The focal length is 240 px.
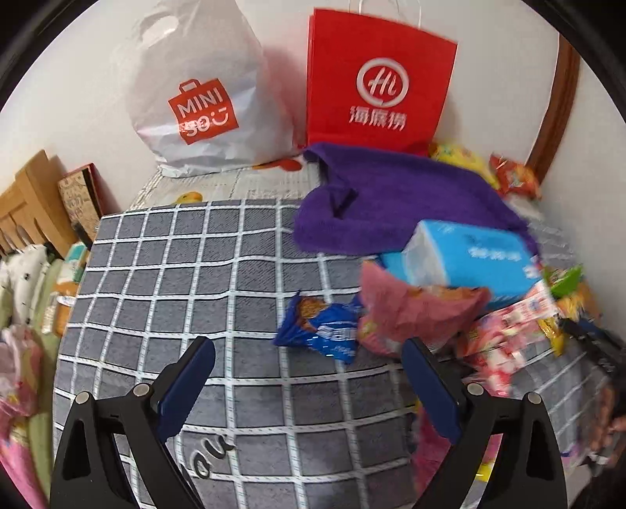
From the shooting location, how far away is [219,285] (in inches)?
8.44

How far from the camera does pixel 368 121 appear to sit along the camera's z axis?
0.329 meters

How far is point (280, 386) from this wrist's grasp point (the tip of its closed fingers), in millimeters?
63

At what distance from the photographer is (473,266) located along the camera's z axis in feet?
0.564

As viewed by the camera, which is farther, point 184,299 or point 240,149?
point 240,149

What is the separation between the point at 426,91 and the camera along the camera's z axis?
10.69 inches

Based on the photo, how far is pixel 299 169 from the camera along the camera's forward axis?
0.361m

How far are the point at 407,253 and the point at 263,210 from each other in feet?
0.554

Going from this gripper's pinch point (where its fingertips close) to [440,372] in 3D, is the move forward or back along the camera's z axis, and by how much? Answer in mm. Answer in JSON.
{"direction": "back", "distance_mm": 54}

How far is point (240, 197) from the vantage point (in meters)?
0.303

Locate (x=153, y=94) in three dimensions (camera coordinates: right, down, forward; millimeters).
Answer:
(-221, -252, 217)

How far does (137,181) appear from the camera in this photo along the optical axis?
1.553ft

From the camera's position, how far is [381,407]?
15.4cm

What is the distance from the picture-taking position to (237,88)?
24.2 cm

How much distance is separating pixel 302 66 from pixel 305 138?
14.8 cm

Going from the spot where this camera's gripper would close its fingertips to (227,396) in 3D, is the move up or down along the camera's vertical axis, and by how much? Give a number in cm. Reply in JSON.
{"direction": "down", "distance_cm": 5.7}

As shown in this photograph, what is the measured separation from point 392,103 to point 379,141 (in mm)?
74

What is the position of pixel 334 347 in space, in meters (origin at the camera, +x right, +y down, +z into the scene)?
(0.020, 0.057, 0.176)

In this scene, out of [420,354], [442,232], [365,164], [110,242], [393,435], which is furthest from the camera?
[365,164]

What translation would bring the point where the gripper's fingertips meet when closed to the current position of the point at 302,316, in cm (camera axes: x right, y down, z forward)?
(-0.5, 0.1, 6.3)

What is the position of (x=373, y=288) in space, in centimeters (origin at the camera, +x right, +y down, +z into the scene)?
(4.3, 1.1, 15.6)

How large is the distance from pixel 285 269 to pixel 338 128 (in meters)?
0.267

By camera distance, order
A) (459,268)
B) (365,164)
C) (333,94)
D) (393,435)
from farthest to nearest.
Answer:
(365,164) → (333,94) → (459,268) → (393,435)

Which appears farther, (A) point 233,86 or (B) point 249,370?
(A) point 233,86

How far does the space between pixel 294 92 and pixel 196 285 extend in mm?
380

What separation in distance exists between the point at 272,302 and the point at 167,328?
3.92 inches
